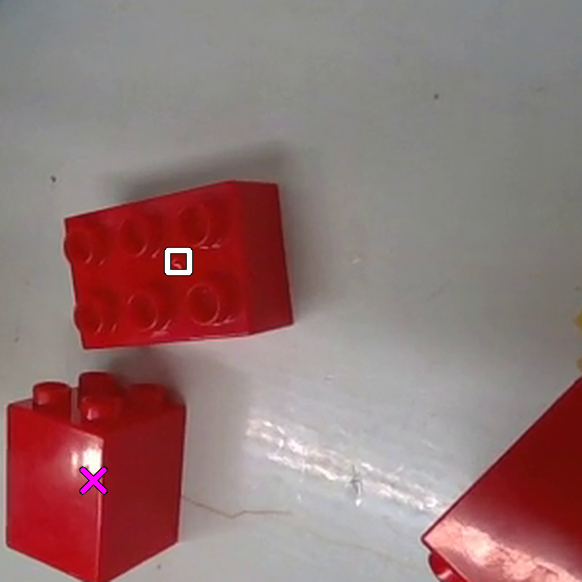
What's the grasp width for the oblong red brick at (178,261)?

Maybe 0.031 m.

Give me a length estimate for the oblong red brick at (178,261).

0.051 m or so.

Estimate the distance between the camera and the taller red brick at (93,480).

0.171 m from the camera.

